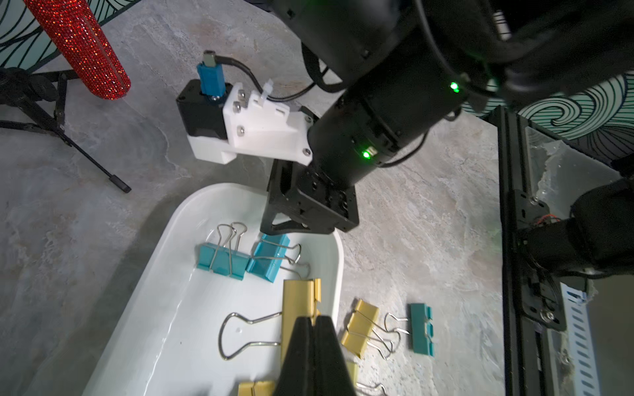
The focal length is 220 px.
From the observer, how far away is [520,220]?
36.0 cm

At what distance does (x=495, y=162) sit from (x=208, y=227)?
502 millimetres

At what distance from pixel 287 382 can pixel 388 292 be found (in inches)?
9.78

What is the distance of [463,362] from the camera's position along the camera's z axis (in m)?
0.267

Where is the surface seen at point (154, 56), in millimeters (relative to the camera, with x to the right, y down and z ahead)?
(-252, -217, 352)

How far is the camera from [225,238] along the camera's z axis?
0.262 metres

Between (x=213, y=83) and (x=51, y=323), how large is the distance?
0.853 ft

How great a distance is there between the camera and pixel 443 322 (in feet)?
0.921

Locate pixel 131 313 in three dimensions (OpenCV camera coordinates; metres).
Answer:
(-0.137, 0.078, 0.167)

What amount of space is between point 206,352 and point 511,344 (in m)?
0.370

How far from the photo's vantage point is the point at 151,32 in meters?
0.371

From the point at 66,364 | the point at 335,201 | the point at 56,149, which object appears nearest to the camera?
the point at 335,201

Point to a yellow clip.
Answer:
[299,301]

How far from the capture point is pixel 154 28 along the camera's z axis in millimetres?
375

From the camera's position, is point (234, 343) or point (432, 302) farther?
point (432, 302)

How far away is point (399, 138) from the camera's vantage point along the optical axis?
146 millimetres

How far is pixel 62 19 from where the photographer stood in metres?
0.175

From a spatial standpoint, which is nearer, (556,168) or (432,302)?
(432,302)
